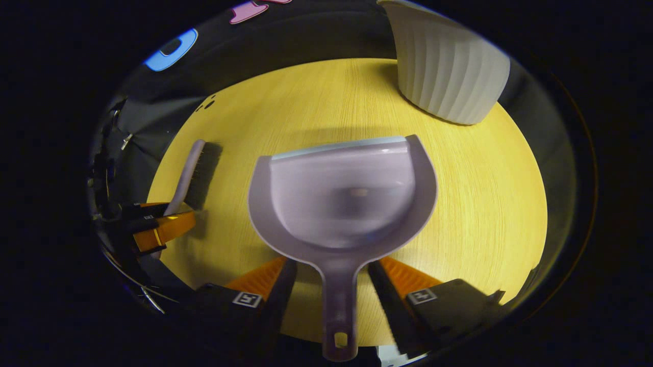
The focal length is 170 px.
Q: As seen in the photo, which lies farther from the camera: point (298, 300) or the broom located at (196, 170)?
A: the broom located at (196, 170)
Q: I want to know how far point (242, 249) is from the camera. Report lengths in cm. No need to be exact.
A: approx. 20 cm
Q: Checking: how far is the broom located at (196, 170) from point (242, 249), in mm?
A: approx. 238 mm
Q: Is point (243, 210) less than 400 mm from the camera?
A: yes
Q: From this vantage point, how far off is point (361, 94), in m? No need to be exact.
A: approx. 0.27 m
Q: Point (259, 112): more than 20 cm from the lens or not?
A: yes
